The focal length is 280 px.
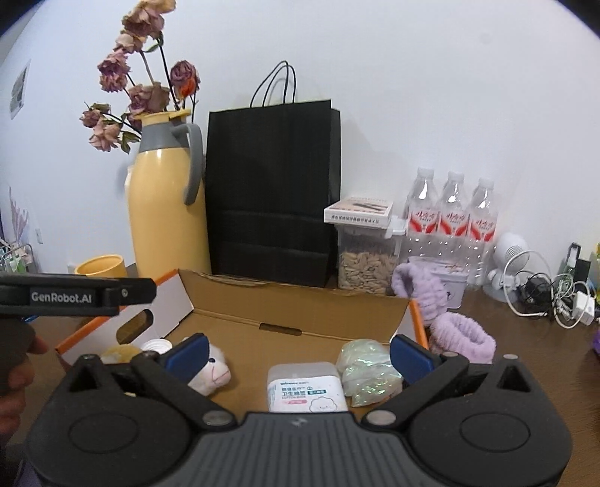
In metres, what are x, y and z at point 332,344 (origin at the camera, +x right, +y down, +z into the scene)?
(0.041, 0.095, 0.347)

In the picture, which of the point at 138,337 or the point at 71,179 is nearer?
the point at 138,337

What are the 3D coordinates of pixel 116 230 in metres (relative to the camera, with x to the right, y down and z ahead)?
(-0.633, -0.137, 0.804)

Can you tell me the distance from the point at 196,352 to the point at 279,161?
0.415 metres

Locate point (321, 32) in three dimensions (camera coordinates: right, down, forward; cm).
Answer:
(4.4, -50.6, 43.1)

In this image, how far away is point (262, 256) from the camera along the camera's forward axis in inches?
20.81

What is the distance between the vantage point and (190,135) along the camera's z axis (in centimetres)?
34.8

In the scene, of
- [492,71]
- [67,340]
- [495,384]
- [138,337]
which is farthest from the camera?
[492,71]

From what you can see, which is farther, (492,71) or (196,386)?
(492,71)

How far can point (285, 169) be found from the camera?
463 mm

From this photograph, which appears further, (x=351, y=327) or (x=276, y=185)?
(x=276, y=185)

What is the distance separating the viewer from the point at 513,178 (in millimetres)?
427

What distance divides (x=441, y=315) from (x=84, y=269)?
570 millimetres

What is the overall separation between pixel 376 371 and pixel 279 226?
1.095 ft

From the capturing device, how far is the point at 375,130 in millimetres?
490

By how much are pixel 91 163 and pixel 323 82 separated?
33.36 inches

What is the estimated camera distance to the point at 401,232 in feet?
1.366

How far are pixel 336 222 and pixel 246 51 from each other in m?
0.472

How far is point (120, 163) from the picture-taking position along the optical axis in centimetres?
70.2

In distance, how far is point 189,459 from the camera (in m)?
0.041

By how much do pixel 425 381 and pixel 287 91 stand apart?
605mm

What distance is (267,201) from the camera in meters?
0.496

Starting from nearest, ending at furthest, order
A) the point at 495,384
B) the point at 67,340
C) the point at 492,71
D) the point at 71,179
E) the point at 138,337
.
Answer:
the point at 495,384, the point at 67,340, the point at 138,337, the point at 492,71, the point at 71,179
